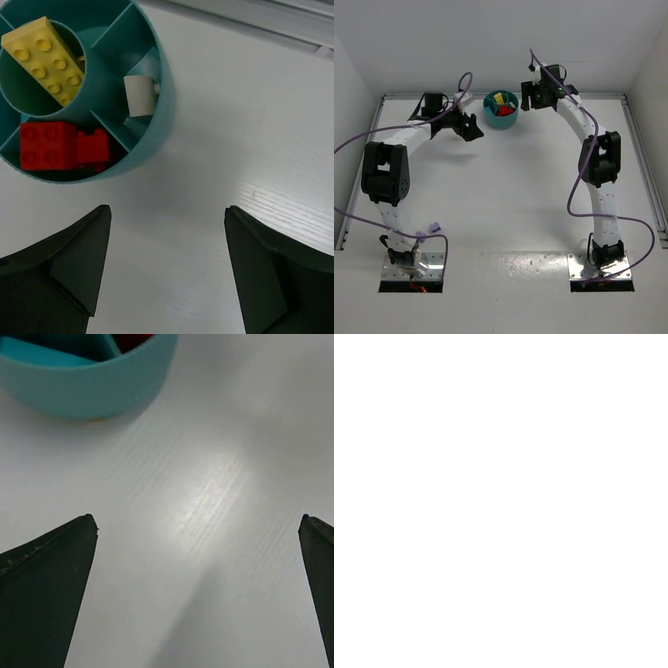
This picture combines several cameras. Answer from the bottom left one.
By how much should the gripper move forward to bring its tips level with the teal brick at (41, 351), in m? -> approx. 0.13m
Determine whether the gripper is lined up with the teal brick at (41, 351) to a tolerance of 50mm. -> no
